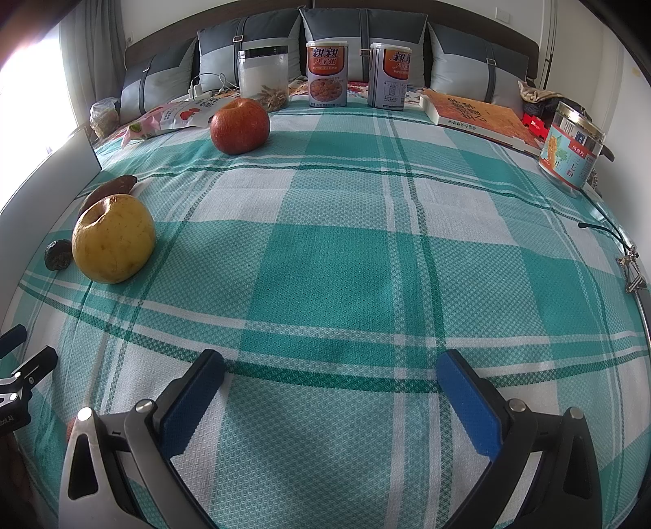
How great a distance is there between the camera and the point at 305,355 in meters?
0.111

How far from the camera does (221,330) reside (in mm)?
118

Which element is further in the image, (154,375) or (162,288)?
(162,288)

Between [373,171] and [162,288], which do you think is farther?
[373,171]

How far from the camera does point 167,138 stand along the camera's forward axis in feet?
0.992

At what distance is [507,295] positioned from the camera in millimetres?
127

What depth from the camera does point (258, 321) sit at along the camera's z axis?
0.122 meters

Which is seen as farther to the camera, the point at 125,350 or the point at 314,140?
the point at 314,140

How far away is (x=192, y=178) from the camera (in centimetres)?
20.7

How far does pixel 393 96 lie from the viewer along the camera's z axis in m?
0.312

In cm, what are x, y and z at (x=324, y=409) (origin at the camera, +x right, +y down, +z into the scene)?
(-0.2, 5.5, 9.7)

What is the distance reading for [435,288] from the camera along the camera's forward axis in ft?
0.431

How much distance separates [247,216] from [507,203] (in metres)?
0.230

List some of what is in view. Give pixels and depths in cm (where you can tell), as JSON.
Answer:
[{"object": "clear plastic jar", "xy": [263, 78]}, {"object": "teal-and-white checked bedspread", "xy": [346, 261], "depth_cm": 14.3}, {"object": "large yellow pear", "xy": [113, 238]}, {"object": "small dark wrinkled fruit", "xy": [57, 254]}, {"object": "red apple", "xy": [240, 125], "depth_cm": 20.3}]

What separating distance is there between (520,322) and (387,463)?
10.9cm

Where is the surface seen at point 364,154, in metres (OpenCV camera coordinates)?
(0.034, -0.125, 0.225)

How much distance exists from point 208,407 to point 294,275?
3.26 inches

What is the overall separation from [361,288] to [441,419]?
7.8 cm
